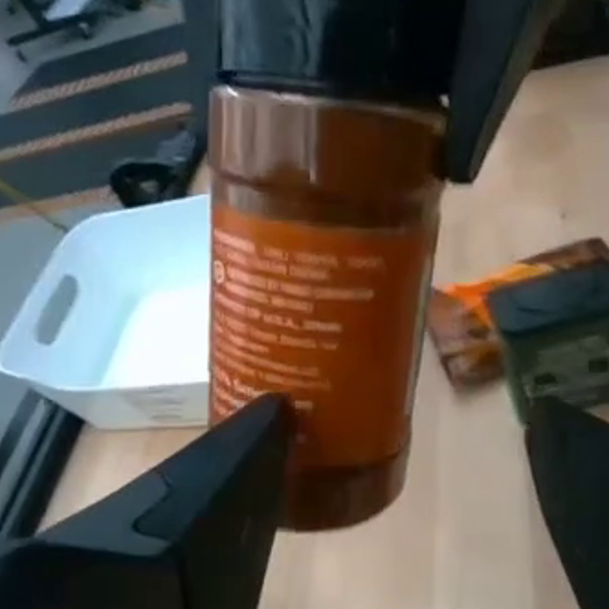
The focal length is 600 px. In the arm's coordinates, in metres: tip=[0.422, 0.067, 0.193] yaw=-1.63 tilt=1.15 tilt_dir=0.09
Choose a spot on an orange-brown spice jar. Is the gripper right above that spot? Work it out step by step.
Orange-brown spice jar: pixel (316, 303)
Going straight down, the gripper lands: below the picture
Error right in the picture ≈ -0.009 m
Error up in the picture ≈ 0.010 m
Picture right, in the arm's axes = (cos(yaw), sin(yaw)) = (cos(-1.63), sin(-1.63)) = (-0.059, -0.998)
Picture up, in the arm's axes = (-sin(yaw), cos(yaw)) = (0.998, -0.059)
Move = error right × picture right + error up × picture up = -0.009 × (-0.059, -0.998) + 0.010 × (0.998, -0.059) = (0.011, 0.008) m
Target = tip + move = (0.422, 0.067) + (0.011, 0.008) = (0.433, 0.075) m
Distance to move = √(0.011² + 0.008²) = 0.014 m
Lined up (within 0.02 m)? 0.014 < 0.02, so yes
